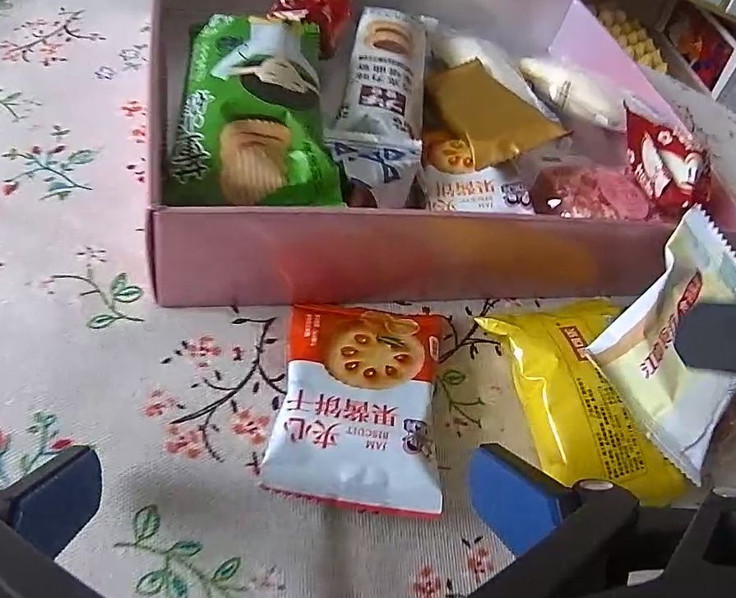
**Question:** From the camera, how far is the pink box at column 372, row 261? I need it in cm. Answer in a sentence.
**Answer:** The pink box at column 372, row 261 sits about 19.0 cm away.

**Question:** What depth would a depth sensor at the camera report for the surface at column 386, row 433? I need it in cm. Tell me briefly.
**Answer:** 16.7 cm, roughly.

**Question:** How far away does the jam biscuit packet at column 356, row 409 sit from the point where this was shot? I need it in cm. Tell me briefly.
**Answer:** Approximately 17.0 cm.

**Question:** How much further from the lens than the surface at column 514, row 461 is the surface at column 48, row 141? I need it in cm. Tell me briefly.
**Answer:** By about 9.0 cm.

**Question:** Camera distance of the surface at column 661, row 191? I need it in cm. Tell me briefly.
**Answer:** 22.3 cm.

